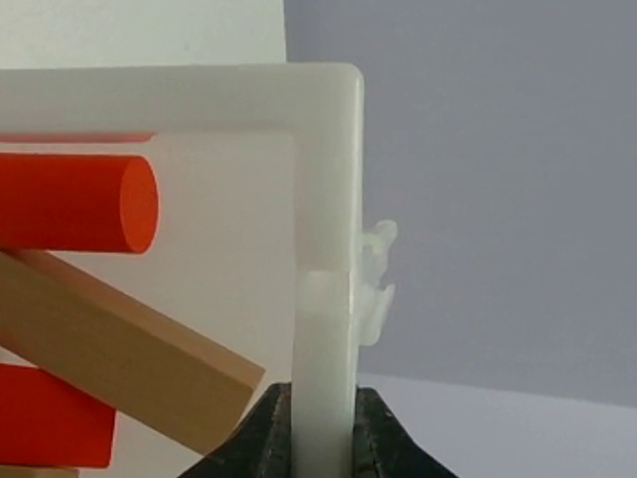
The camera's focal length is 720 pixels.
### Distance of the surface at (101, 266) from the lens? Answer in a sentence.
The distance from the camera to the surface at (101, 266) comes out to 0.196 metres.

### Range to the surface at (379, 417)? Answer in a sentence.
The range from the camera to the surface at (379, 417) is 0.118 metres.

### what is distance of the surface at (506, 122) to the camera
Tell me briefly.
The camera depth at the surface at (506, 122) is 0.661 metres.

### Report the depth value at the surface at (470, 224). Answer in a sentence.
The distance from the camera to the surface at (470, 224) is 0.736 metres.

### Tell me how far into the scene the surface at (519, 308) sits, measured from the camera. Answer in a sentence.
The surface at (519, 308) appears at a camera distance of 0.783 metres.

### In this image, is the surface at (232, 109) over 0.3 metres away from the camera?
no

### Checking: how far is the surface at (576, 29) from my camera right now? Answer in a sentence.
Along the camera's viewing axis, the surface at (576, 29) is 0.597 metres out.

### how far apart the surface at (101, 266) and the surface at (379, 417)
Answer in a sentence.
The distance from the surface at (101, 266) to the surface at (379, 417) is 0.107 metres.

